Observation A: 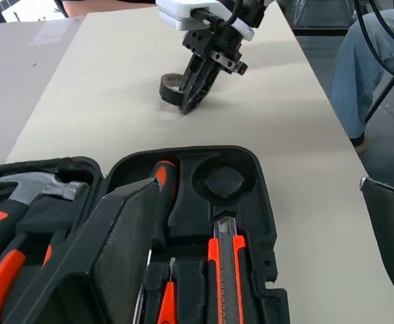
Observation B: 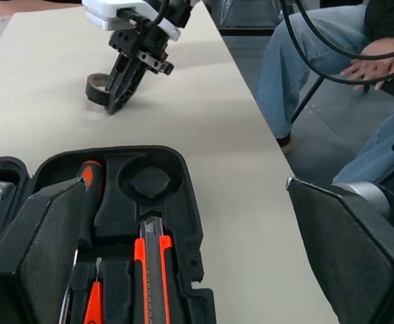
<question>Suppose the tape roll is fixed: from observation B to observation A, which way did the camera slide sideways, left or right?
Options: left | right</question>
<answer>left</answer>
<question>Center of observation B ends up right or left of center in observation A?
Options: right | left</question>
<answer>right</answer>
